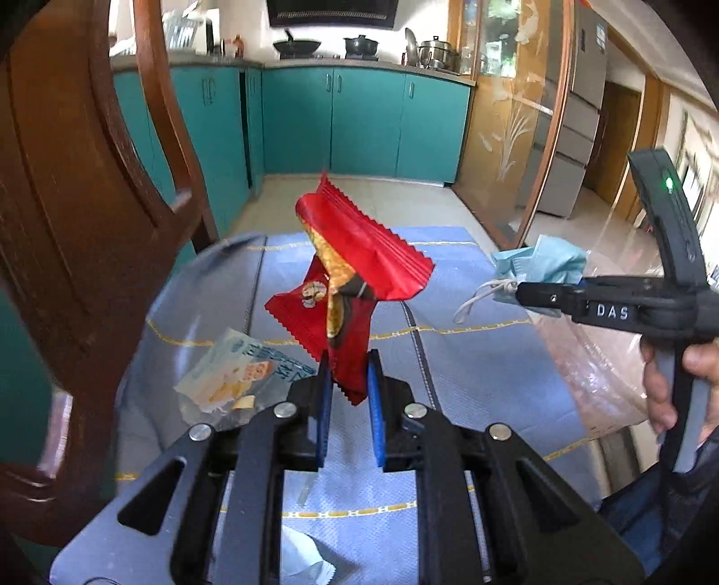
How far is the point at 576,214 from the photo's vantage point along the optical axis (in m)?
1.846

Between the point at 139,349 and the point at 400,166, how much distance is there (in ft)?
5.715

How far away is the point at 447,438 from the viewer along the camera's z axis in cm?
6.1

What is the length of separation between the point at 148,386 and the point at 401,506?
0.214m

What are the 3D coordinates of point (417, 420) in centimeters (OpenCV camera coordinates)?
(1.9, 3.7, 7.0)

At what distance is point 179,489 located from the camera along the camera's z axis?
41 millimetres

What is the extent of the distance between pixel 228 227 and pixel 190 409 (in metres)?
1.056

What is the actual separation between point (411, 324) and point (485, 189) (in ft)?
4.622

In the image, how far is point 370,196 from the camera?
4.915ft

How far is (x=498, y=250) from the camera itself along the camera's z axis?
120.8 cm

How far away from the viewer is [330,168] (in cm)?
161.5

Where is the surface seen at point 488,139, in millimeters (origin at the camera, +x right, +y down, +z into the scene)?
(772, -832, 1225)

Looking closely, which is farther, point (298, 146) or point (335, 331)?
point (298, 146)

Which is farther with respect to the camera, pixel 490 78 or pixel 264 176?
pixel 264 176

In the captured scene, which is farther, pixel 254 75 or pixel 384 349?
pixel 254 75

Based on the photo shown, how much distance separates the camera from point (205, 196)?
29.5 cm

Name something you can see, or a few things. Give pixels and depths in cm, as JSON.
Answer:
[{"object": "red snack wrapper", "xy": [354, 279], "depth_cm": 9.8}, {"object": "tablecloth", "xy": [472, 360], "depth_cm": 23.1}]

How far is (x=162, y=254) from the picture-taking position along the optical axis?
0.202 metres
